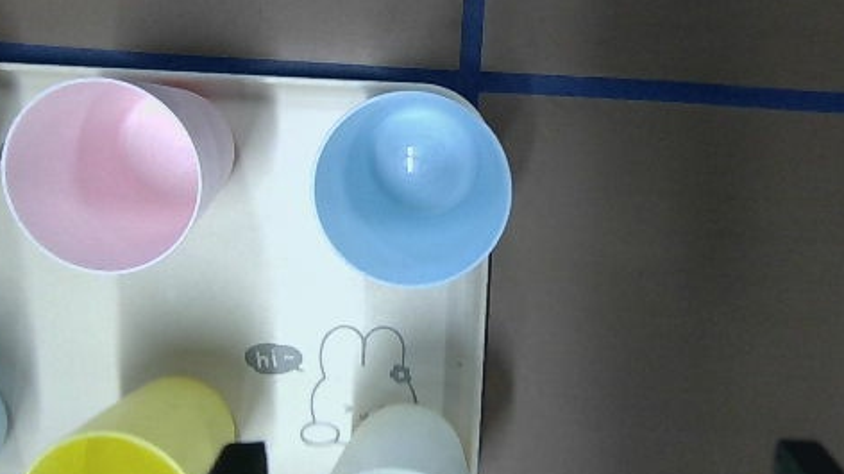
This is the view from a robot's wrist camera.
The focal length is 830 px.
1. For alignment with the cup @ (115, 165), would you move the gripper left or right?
left
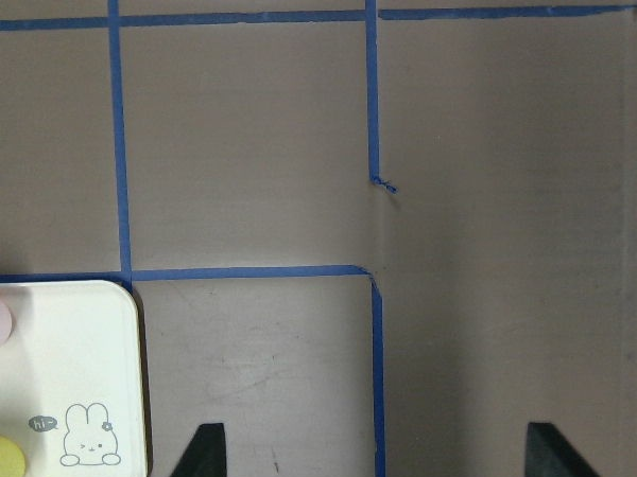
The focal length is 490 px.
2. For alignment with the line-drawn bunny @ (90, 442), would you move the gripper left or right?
left
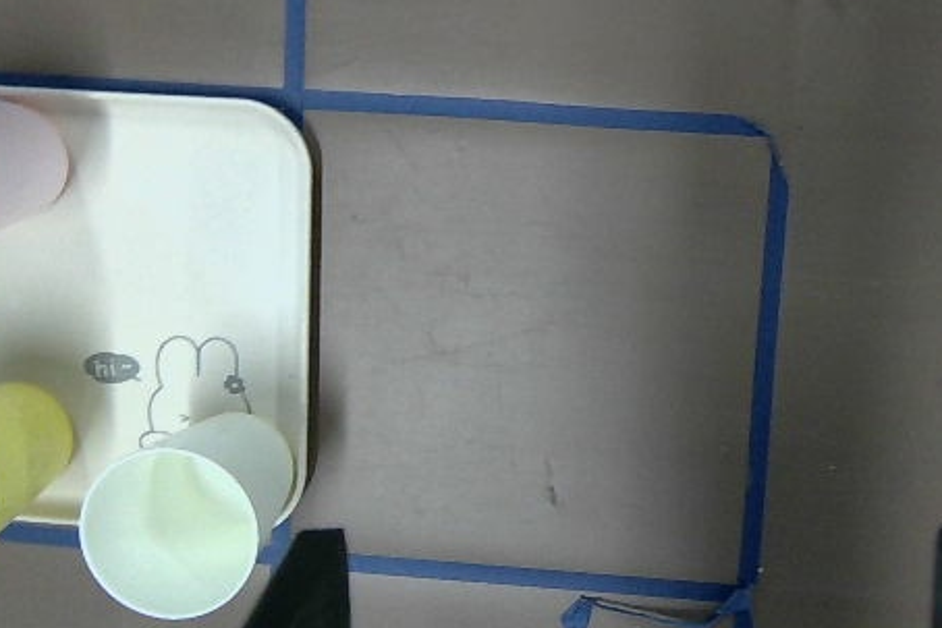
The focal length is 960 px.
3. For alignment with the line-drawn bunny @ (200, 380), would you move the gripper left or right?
left
